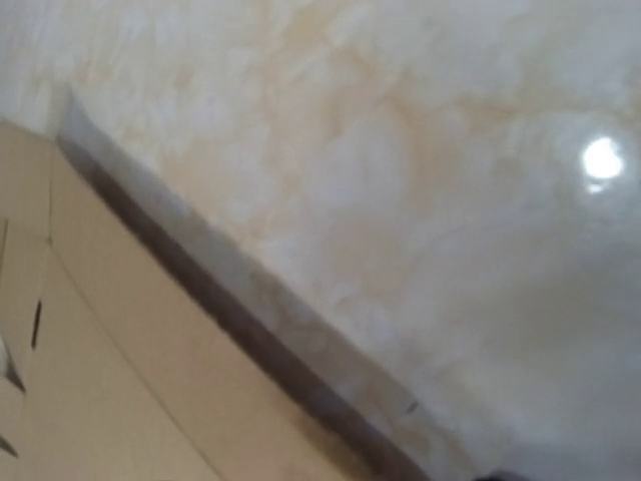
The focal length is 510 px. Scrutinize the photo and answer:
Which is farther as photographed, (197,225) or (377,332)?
(197,225)

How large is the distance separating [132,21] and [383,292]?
141 millimetres

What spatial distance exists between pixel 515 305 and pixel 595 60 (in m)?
0.048

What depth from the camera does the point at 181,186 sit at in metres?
0.155

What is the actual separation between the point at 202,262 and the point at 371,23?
8.1 cm

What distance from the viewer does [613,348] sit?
0.081 meters

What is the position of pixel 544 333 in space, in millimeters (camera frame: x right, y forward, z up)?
(42, 89, -17)

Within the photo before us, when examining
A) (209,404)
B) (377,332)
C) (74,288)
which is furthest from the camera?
(74,288)

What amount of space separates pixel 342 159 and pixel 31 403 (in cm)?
22.0

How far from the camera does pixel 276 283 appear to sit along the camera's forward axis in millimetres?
130

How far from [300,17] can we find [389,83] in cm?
3.4

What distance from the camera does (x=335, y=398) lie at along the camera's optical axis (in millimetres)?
119

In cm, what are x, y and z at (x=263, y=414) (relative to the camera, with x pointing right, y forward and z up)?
(-1.3, 12.9, -4.5)

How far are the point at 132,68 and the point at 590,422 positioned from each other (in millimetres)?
176

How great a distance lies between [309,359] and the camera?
0.124m

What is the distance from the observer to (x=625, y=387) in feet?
0.262

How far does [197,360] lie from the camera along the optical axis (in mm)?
143

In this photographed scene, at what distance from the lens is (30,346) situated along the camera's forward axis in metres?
0.236

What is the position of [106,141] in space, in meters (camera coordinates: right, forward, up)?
(-0.080, 0.185, 0.038)

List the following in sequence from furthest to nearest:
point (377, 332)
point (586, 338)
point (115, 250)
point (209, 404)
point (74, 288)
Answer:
point (74, 288) > point (115, 250) > point (209, 404) > point (377, 332) > point (586, 338)

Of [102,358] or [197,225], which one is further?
[102,358]

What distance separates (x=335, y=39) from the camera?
0.119 m
